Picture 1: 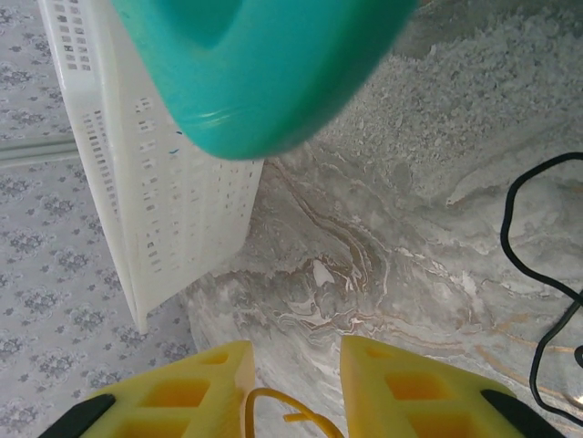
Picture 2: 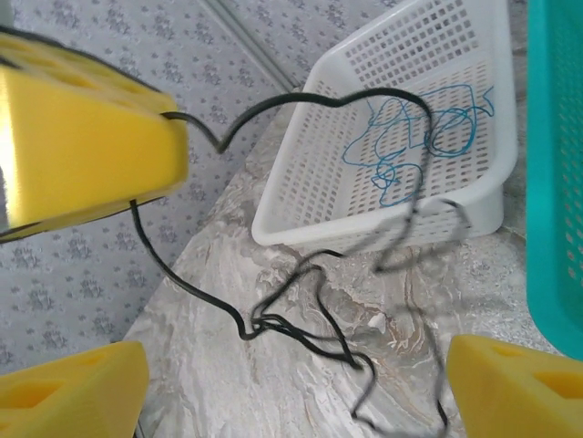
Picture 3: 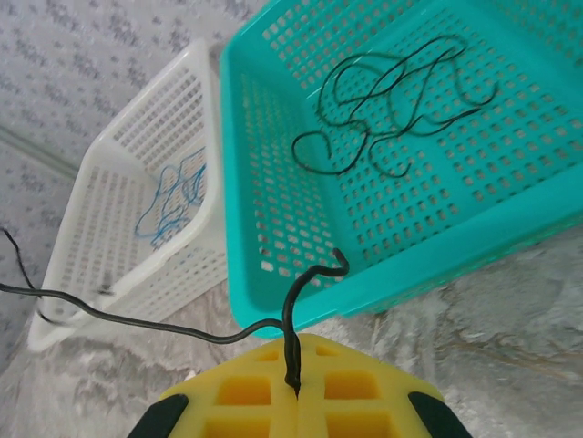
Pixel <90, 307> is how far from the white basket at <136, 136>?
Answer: Approximately 12.9 inches
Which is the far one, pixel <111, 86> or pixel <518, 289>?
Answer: Pixel <111, 86>
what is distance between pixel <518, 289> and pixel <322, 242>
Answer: Approximately 5.2 inches
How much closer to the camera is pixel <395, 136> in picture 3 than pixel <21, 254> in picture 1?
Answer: 13.2 inches
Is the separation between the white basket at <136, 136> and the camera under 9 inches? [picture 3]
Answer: No
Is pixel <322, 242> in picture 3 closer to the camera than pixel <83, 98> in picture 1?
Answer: Yes
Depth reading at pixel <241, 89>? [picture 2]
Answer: Approximately 33.2 inches
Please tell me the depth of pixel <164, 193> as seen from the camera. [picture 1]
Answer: Approximately 7.2 inches
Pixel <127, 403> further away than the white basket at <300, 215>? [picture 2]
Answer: No
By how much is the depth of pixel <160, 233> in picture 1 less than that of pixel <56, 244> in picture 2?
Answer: 18.8 inches
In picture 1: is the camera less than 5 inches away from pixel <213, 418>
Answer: Yes
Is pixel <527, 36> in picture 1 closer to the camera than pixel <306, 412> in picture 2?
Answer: Yes
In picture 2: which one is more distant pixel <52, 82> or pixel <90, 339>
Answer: Pixel <90, 339>
